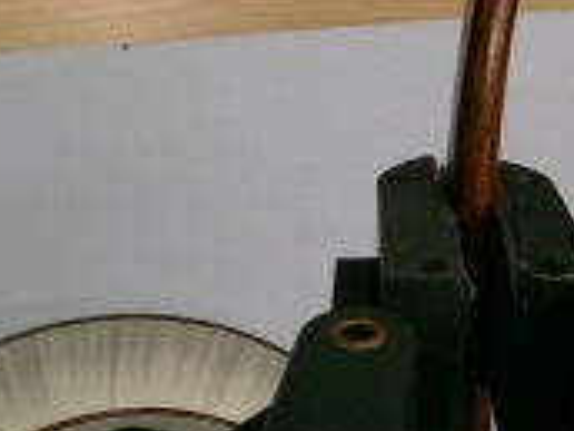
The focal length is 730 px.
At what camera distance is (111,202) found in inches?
10.95

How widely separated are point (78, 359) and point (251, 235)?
8.9cm

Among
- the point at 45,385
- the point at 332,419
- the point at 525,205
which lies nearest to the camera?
the point at 332,419

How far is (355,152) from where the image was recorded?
1.057 feet

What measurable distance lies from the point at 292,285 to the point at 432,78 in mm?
141

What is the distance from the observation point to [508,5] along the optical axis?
0.293 ft

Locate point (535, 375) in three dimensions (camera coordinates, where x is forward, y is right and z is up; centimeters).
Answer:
(8.1, 2.9, -1.9)

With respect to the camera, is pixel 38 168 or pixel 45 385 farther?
pixel 38 168

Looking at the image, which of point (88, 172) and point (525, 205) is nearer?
point (525, 205)

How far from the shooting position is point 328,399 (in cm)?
6.5

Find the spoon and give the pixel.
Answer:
(492, 25)

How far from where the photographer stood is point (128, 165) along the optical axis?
28.7 cm

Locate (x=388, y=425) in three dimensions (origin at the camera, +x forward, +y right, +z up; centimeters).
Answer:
(6.1, 0.9, -1.8)

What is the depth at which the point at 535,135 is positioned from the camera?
361 millimetres

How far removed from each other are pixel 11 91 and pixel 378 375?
254 millimetres

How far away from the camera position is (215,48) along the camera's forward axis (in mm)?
327

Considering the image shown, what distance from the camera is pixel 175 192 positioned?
28.7 cm

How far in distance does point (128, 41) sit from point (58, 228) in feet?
0.371
